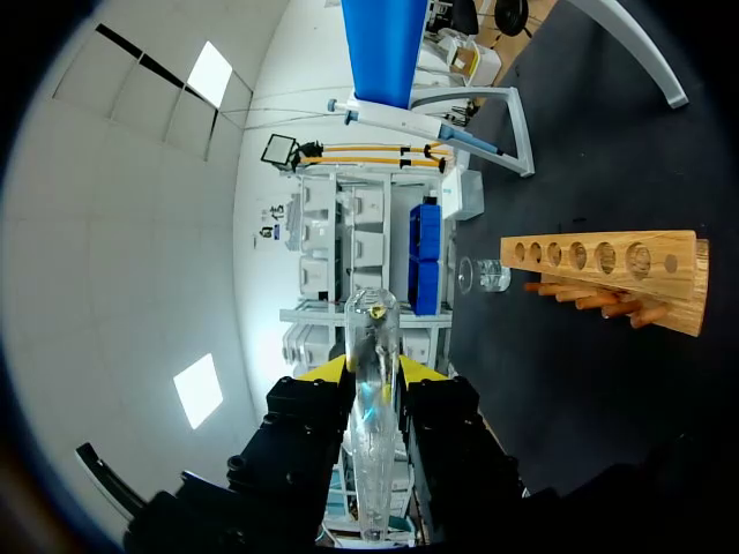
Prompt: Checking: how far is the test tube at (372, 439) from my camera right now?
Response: around 4.5in

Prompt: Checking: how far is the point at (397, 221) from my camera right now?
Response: around 92.3in

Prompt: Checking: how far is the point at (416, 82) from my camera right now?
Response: around 82.5in

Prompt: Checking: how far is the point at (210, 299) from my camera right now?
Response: around 80.0in

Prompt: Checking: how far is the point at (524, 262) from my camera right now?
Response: around 8.5in

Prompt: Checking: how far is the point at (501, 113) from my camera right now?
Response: around 13.8in

